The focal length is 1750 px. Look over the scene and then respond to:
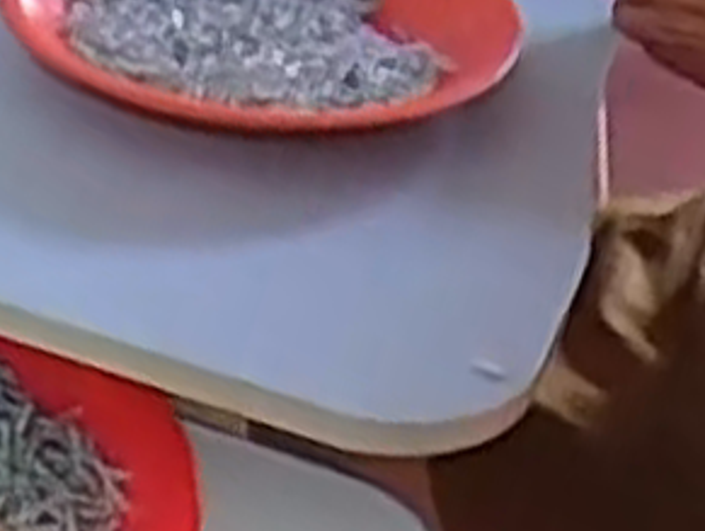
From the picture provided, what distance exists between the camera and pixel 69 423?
1.908 feet

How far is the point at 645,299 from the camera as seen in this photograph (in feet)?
2.94

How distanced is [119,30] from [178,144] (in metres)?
0.08

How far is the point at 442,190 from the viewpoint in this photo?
611 mm

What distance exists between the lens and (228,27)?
0.69m

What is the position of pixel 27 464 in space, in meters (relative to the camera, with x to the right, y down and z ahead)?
(-0.105, 0.064, 0.560)

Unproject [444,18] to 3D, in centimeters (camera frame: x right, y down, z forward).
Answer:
(3.6, -9.7, 69.4)

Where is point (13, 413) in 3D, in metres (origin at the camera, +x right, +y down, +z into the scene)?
(-0.113, 0.049, 0.575)

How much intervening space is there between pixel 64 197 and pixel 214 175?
0.172ft

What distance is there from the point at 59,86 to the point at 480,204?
0.16 m

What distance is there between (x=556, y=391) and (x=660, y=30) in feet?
0.65

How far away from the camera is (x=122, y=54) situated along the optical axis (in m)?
0.65

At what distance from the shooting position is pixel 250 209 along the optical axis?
0.59m

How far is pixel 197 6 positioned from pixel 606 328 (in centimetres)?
28.2

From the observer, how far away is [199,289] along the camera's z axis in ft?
1.92

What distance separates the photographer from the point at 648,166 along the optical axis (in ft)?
4.00

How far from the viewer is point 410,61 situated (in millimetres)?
676
